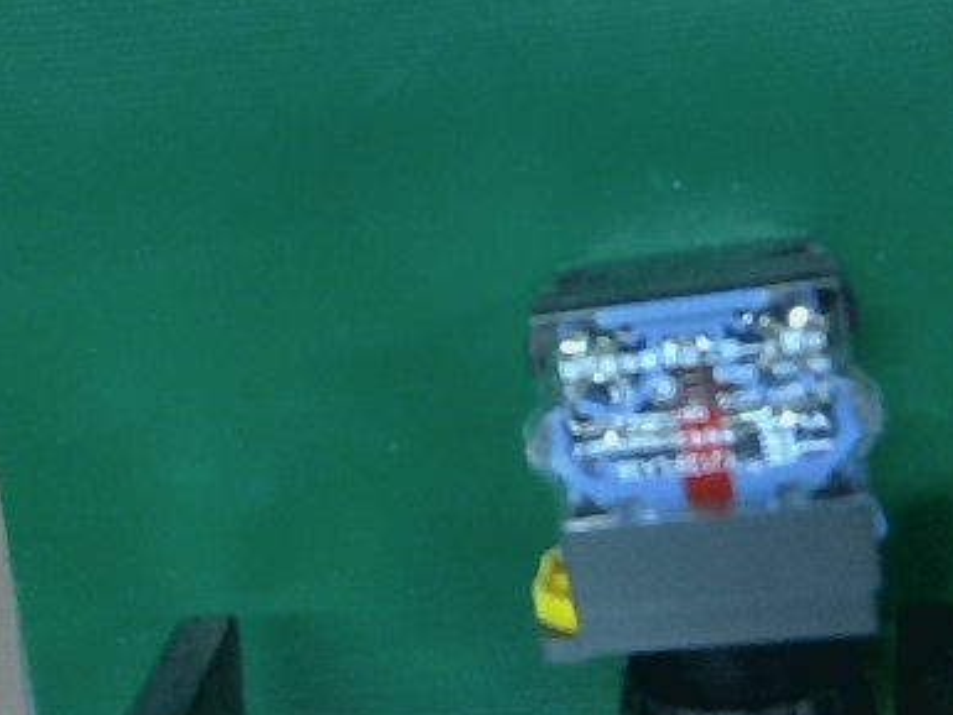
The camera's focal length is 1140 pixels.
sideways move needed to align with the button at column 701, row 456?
1.3 cm right
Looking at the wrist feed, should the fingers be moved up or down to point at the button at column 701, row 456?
up
